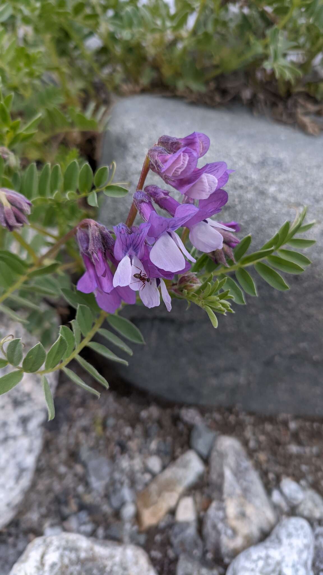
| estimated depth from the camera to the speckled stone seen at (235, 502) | 32.2cm. |
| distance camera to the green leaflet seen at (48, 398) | 23.9cm. |
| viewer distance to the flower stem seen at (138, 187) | 23.8cm. |
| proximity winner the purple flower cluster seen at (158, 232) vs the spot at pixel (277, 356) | The purple flower cluster seen at (158, 232). |
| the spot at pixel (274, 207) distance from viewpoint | 30.2cm. |
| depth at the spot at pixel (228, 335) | 33.9cm. |
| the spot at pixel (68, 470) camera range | 34.5cm. |
